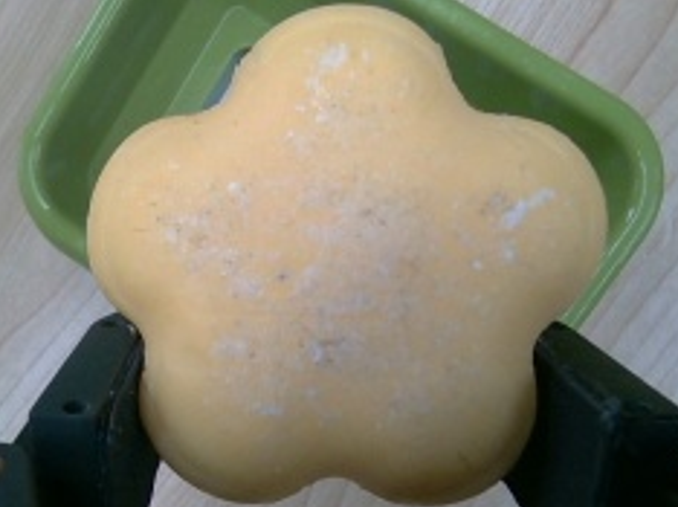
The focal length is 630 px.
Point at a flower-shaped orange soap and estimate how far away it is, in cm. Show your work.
Location: (349, 230)
Opposite edges: (186, 478), (466, 105)
Apparent span = sqrt((466 - 186)^2 + (478 - 105)^2) = 466 px
True span ≈ 5.7 cm
Depth = focal length * true span / apparent span = 630 * 5.7 / 466 = 7.7 cm
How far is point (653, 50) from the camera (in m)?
0.159
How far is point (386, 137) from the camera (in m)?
0.071
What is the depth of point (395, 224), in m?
0.072
